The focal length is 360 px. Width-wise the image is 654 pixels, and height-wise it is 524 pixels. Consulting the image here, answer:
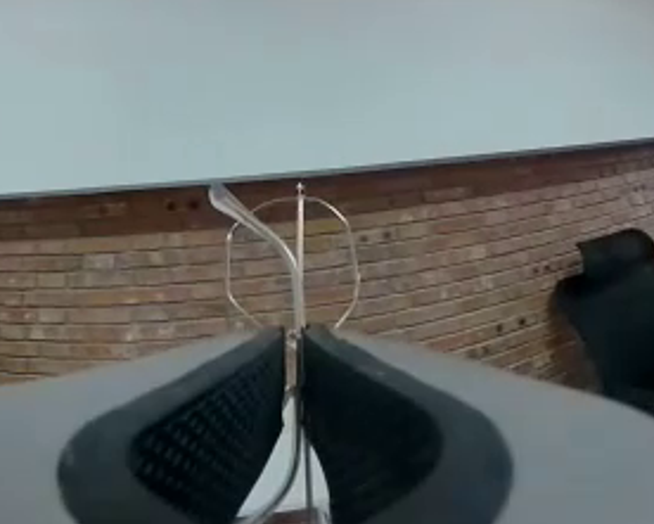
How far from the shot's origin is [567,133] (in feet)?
4.11

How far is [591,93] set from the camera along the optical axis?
4.239ft

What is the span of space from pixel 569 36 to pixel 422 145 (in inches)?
41.62

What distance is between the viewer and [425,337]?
1.27 metres

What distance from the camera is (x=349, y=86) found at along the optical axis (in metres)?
1.09

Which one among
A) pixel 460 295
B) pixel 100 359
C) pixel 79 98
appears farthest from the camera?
pixel 460 295

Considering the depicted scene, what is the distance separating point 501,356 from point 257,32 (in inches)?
58.00

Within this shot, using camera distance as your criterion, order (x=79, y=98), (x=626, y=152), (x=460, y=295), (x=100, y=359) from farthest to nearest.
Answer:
(x=626, y=152) → (x=460, y=295) → (x=100, y=359) → (x=79, y=98)

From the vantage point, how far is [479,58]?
118.5 cm

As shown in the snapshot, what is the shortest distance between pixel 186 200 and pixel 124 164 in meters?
0.24

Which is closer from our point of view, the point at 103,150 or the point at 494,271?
the point at 103,150

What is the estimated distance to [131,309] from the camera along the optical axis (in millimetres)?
1102

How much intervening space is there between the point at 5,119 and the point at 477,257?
173.3 cm

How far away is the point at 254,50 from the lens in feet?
3.36

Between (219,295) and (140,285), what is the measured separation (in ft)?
0.84

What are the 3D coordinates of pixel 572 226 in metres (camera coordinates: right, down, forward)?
(1.047, -0.095, 1.396)

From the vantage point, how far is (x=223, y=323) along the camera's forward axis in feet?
3.79

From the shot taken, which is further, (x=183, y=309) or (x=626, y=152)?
(x=626, y=152)

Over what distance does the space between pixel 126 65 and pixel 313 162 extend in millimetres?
712

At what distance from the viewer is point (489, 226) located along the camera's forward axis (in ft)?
4.33

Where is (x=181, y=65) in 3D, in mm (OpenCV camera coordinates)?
(-481, -617, 978)

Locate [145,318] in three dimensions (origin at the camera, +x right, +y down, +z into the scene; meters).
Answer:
(-0.573, 0.206, 1.110)

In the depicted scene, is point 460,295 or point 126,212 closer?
point 126,212
